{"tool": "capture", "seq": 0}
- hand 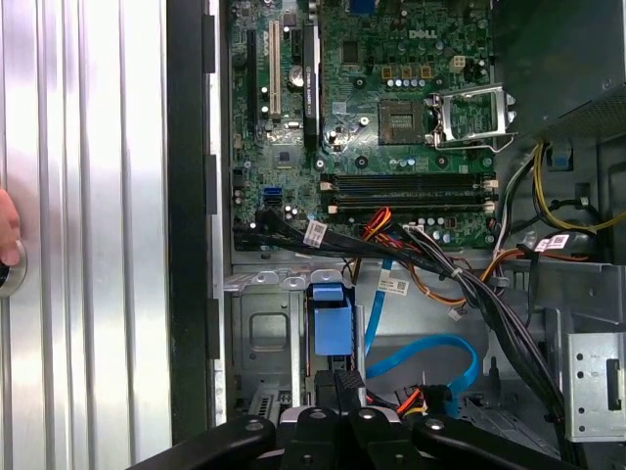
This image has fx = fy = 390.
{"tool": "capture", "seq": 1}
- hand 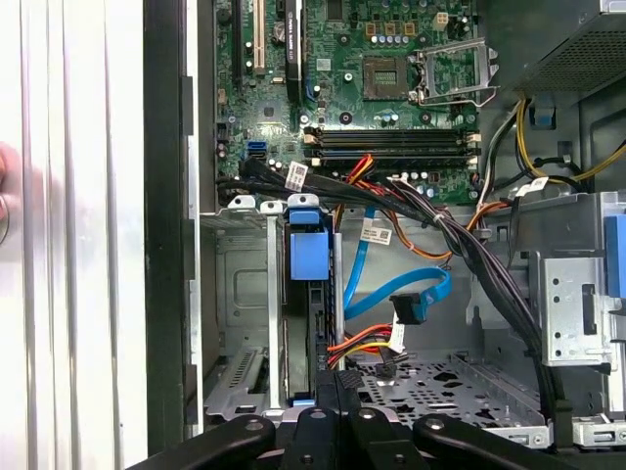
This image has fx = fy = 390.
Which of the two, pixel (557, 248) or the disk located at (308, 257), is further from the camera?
Pixel (557, 248).
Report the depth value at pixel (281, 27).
356 millimetres.
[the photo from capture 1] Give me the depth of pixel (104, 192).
372 millimetres.
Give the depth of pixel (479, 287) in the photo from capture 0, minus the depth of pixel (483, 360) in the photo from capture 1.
-70 millimetres.
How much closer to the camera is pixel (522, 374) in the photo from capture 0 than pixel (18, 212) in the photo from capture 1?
119 millimetres.
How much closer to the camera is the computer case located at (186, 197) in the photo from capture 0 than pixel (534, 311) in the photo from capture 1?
81 millimetres.
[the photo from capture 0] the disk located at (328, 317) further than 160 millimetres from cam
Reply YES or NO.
YES.
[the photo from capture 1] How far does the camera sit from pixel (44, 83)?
371 millimetres.
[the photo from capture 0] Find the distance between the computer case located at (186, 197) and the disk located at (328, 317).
101 millimetres.
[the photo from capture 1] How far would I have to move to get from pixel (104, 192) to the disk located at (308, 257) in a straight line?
256 millimetres.
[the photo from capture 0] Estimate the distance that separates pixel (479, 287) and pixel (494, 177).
115 millimetres.
